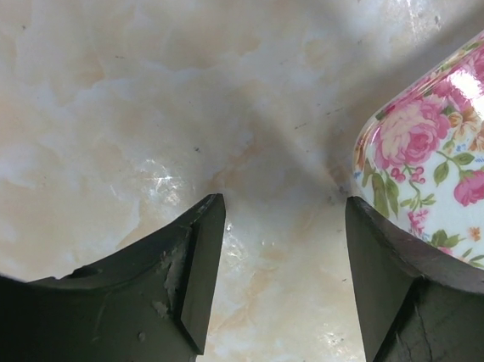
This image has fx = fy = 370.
the flowered tray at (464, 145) camera range (m):
0.15
TCP lateral offset to the flowered tray (m):
0.07 right
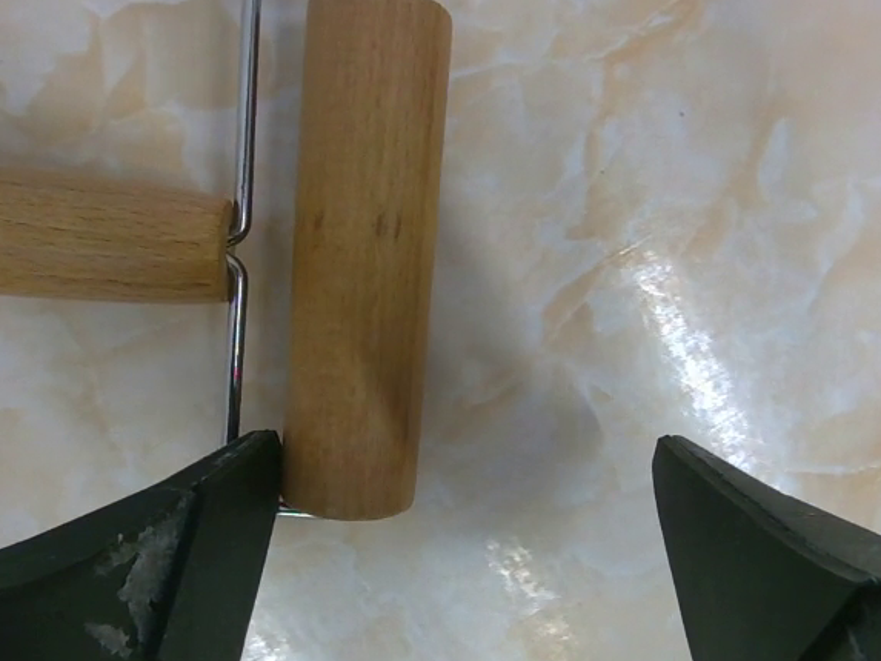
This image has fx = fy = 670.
the wooden handle at (377, 37) camera range (m):
0.13
